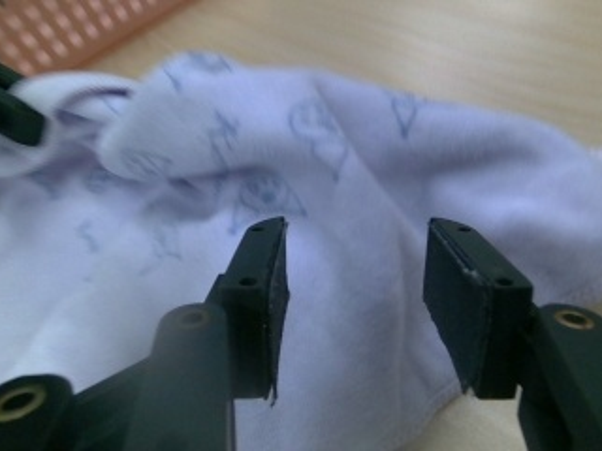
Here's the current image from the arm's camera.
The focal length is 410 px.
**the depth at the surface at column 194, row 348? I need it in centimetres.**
approximately 6.3 cm

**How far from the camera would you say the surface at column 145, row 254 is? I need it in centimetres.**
approximately 19.5 cm

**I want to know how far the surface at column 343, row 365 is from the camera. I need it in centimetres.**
approximately 13.7 cm

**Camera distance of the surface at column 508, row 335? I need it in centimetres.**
approximately 7.2 cm

